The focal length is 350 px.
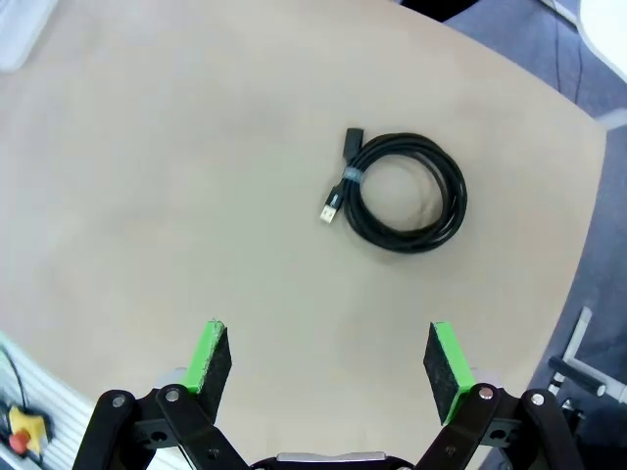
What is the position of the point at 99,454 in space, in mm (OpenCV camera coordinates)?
(-56, 55, 68)

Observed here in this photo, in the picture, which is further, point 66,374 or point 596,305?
point 596,305

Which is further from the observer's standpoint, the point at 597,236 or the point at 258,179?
the point at 597,236

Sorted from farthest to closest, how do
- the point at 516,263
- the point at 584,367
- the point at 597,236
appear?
the point at 597,236 → the point at 584,367 → the point at 516,263

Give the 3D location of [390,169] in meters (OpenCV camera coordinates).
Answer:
(0.076, -0.074, 0.356)

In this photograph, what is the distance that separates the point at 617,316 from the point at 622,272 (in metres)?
0.210

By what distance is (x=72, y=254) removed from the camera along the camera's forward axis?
0.364 m

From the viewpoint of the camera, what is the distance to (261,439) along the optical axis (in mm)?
361

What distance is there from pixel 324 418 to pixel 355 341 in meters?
0.096

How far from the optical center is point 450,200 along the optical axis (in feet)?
1.116

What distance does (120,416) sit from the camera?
8.3 cm

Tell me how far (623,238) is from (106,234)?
73.36 inches

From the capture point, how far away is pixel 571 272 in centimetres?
35.3

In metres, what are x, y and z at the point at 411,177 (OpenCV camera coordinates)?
(0.099, -0.067, 0.355)

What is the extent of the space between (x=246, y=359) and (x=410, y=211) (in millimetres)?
231

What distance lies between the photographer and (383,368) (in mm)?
358

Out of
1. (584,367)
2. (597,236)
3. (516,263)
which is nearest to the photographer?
(516,263)

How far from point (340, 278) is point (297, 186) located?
0.102 metres

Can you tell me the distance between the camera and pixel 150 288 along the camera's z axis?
0.362 m

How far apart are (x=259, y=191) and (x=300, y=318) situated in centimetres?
13.6

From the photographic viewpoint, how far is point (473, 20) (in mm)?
1201

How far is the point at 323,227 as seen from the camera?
358 mm

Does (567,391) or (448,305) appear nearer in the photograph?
(448,305)
